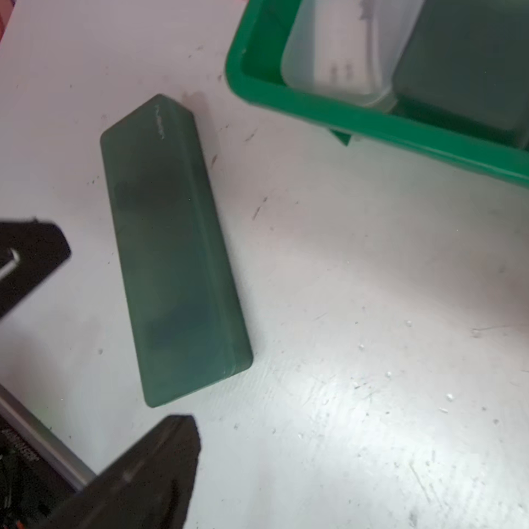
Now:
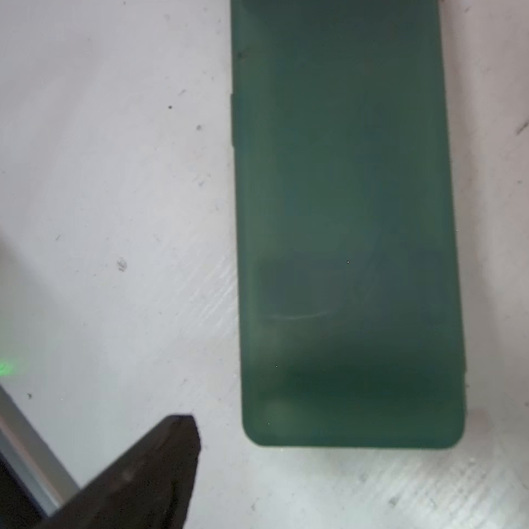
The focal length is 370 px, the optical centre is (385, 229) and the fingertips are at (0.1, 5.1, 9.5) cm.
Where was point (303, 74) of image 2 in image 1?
[147, 230]
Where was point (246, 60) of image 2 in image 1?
[122, 233]
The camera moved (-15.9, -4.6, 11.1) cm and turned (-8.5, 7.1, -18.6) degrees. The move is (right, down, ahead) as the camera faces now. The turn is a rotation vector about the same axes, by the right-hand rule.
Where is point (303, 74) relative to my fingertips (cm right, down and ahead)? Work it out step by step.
In image 1: (147, 230)
Lens distortion: small
Without the rotation = (147, 230) rotated by (8.5, -7.1, 18.6) degrees = (92, 79)
Parallax in x = 92 - 303 = -211 px
Pixels from centre = 92 - 385 = -293 px
Depth = (focal length * move right - pixels from centre * move ahead) / parallax = (370 * (-15.9) - (-293) * 11.1) / (-211) = (-5883 - (-3252.3)) / (-211) = -2630.7 / (-211) = 12.5 cm
Right of the camera: about -2.8 cm
Down from the camera: about -4.9 cm
Offset = (right, down, depth) - fingertips = (-2.8, -4.9, 12.5) - (0.1, 5.1, 9.5) = (-2.9, -10.0, 3.0) cm
Would the fingertips close on that exact spot? no
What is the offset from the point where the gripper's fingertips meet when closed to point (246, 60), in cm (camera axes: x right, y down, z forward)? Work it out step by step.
In image 1: (122, 233)
Lens distortion: small
Without the rotation = (122, 233) rotated by (8.5, -7.1, 18.6) degrees = (62, 72)
Parallax in x = 62 - 246 = -184 px
Pixels from centre = 62 - 385 = -323 px
Depth = (focal length * move right - pixels from centre * move ahead) / parallax = (370 * (-15.9) - (-323) * 11.1) / (-184) = (-5883 - (-3585.3)) / (-184) = -2297.7 / (-184) = 12.5 cm
Right of the camera: about -4.6 cm
Down from the camera: about -5.3 cm
Offset = (right, down, depth) - fingertips = (-4.6, -5.3, 12.5) - (0.1, 5.1, 9.5) = (-4.7, -10.4, 3.0) cm
Would the fingertips close on that exact spot? no
